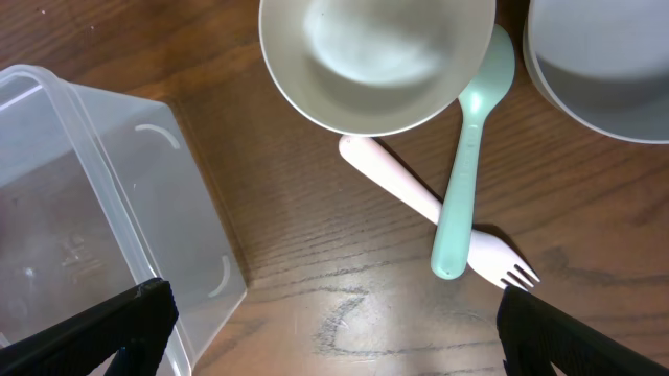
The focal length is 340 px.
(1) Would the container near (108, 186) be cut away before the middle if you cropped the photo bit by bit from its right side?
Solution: no
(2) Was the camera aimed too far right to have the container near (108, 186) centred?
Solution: yes
